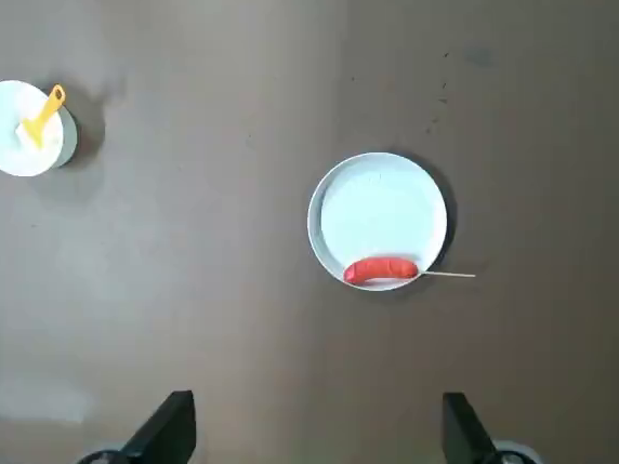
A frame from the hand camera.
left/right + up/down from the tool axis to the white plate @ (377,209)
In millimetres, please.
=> Just 51 mm to the right and 61 mm up.
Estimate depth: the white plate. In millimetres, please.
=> The white plate sits about 565 mm away.
